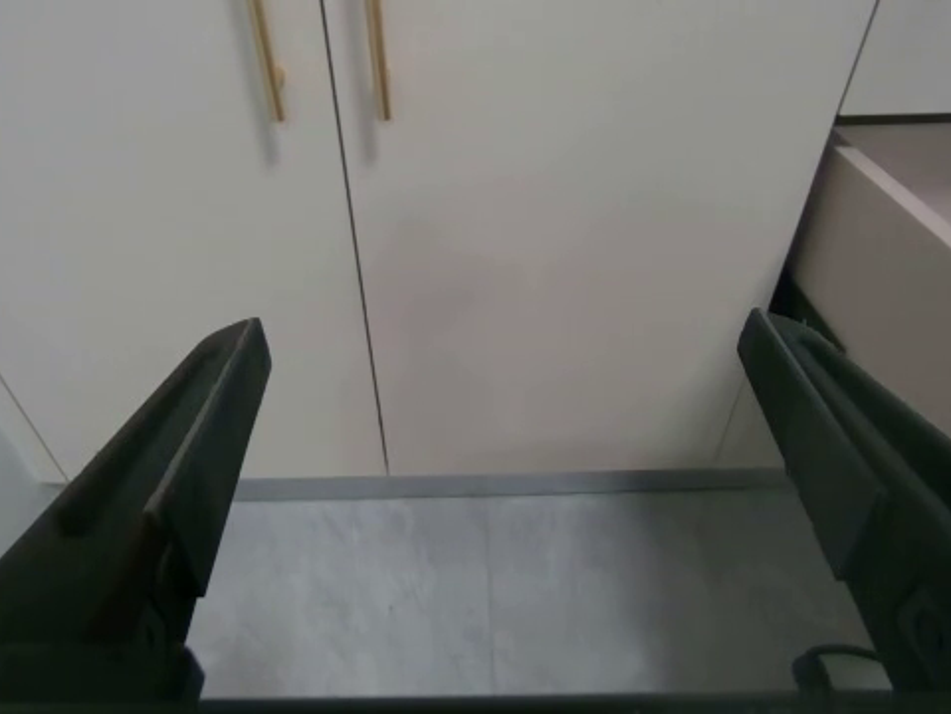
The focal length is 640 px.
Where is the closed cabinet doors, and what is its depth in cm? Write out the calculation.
Location: (482, 238)
Opposite edges: (357, 237), (789, 237)
Size in the image = 789 - 357 = 432 px
Actual size: about 40.2 cm
Distance from the camera = focal length * actual size / size in the image = 640 * 40.2 / 432 = 59.6 cm
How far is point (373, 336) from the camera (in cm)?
65.7
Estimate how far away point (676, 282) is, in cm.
62.6
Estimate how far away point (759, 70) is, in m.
0.49
